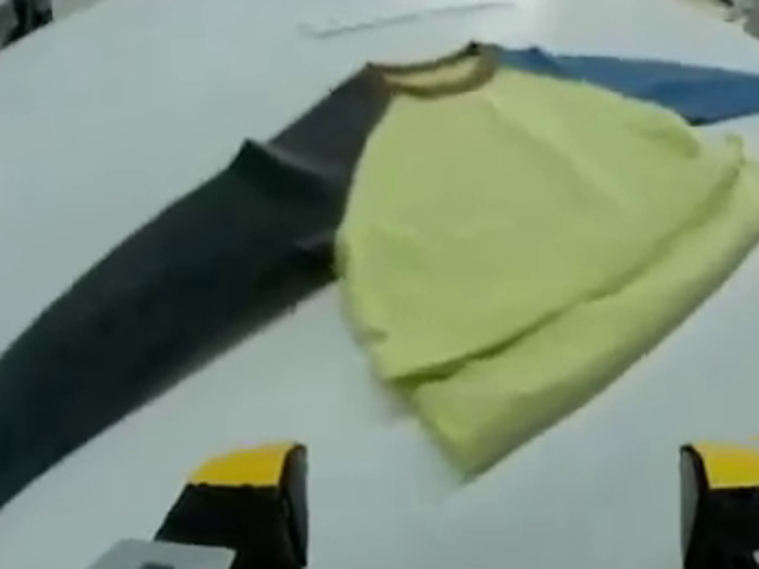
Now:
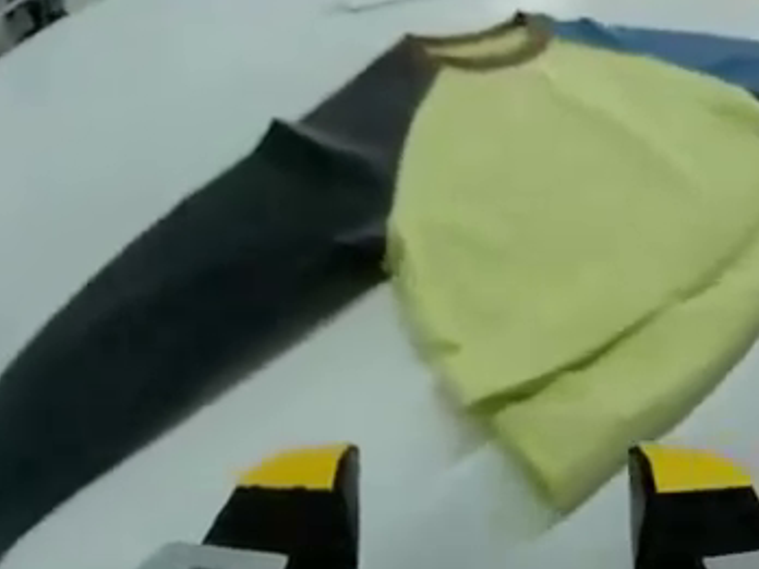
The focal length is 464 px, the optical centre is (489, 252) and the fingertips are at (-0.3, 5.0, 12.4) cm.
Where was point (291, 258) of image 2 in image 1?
[256, 260]
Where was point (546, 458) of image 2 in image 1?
[455, 428]
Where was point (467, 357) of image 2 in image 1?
[393, 344]
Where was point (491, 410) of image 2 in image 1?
[411, 387]
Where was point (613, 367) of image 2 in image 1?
[518, 356]
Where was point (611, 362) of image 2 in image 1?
[517, 352]
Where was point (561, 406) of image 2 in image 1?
[470, 386]
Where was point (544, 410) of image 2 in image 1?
[455, 389]
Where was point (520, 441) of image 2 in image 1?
[434, 414]
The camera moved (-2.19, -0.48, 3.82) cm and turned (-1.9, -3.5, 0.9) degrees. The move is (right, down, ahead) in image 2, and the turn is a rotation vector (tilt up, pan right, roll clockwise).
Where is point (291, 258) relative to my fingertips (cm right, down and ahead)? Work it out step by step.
Match in image 1: (256, 260)
Lens distortion: large, but it has little effect on this depth
Corrected for the turn = (256, 260) rotated by (1.9, 3.5, -0.9) degrees = (291, 248)
Shift in y = 248 - 258 = -10 px
Pixels from centre = 248 - 252 = -4 px
Depth = (focal length × move down - pixels from centre × move ahead) / shift = (464 × (-0.48) - (-4) × 3.82) / (-10) = (-222.72 - (-15.28)) / (-10) = -207.44 / (-10) = 20.7 cm
Right of the camera ≈ -9.5 cm
Down from the camera ≈ 0.3 cm
Offset = (right, down, depth) - fingertips = (-9.5, 0.3, 20.7) - (-0.3, 5.0, 12.4) = (-9.2, -4.7, 8.3) cm
Would the fingertips close on that exact spot? no
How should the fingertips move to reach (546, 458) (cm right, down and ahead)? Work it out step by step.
Match in image 1: (455, 428)
Lens distortion: too large to triangulate
Estimated depth ≈ 15.3 cm
Right of the camera ≈ 2.0 cm
Down from the camera ≈ 7.4 cm
Offset = (right, down, depth) - fingertips = (2.0, 7.4, 15.3) - (-0.3, 5.0, 12.4) = (2.3, 2.4, 2.9) cm
Would the fingertips close on that exact spot? no
